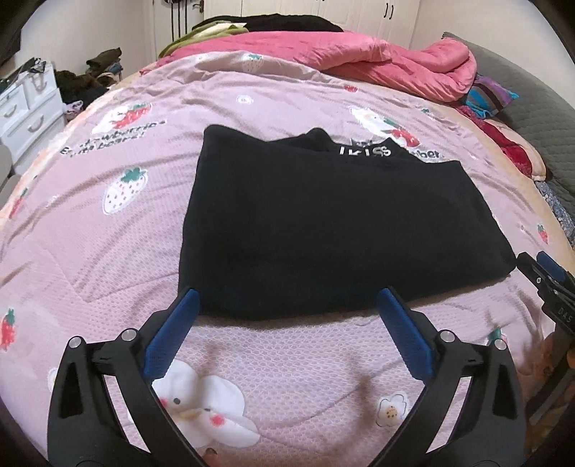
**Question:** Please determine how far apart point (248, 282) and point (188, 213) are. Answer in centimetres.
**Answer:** 8.6

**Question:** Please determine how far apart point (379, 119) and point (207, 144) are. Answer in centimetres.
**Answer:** 38.5

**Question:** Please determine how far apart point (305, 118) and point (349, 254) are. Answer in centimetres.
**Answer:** 29.5

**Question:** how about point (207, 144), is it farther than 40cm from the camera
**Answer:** no

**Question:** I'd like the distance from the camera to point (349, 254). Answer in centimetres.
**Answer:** 17.8

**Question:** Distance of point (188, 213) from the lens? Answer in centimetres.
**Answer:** 18.9

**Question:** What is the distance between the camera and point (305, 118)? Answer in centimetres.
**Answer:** 36.9

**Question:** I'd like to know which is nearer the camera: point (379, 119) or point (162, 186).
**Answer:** point (162, 186)

